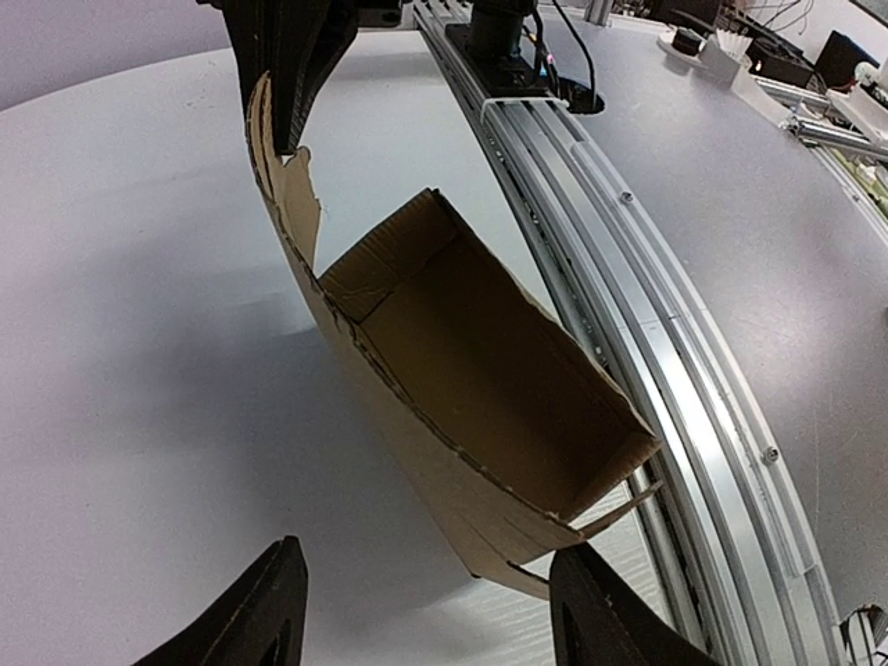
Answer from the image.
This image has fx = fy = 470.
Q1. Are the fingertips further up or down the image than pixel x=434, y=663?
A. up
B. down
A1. A.

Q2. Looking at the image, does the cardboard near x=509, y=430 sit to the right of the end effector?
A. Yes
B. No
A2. A.

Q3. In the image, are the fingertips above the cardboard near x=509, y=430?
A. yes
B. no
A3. B.

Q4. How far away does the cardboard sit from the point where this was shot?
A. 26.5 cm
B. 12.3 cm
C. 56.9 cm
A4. A.

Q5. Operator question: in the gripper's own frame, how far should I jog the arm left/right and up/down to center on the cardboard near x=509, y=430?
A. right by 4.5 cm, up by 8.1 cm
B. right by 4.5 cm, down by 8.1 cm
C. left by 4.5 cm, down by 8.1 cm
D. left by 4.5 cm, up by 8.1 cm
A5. B.

